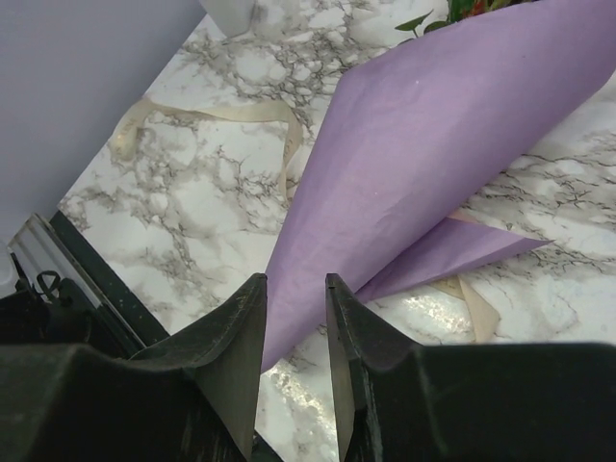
the surface at <169, 158> vs the surface at <399, 320> nearer camera: the surface at <399, 320>
further back: the surface at <583, 398> or the surface at <2, 171>: the surface at <2, 171>
estimated depth of the surface at <448, 337>: 30.7 centimetres
measured depth of the surface at <374, 295>: 33.2 centimetres
the surface at <16, 95> camera distance: 55.2 centimetres
the surface at <374, 295> to the surface at <399, 320> straight line: 3.0 centimetres
